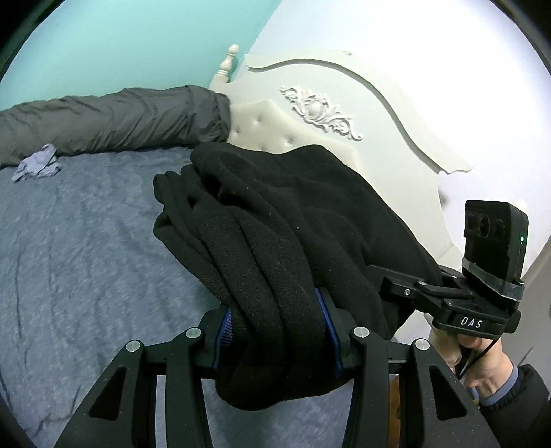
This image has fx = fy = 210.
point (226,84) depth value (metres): 0.866
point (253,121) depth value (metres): 0.778
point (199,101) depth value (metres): 0.738
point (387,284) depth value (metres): 0.140
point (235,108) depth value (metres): 0.833
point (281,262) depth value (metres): 0.096
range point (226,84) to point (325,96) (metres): 0.595
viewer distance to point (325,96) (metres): 0.576
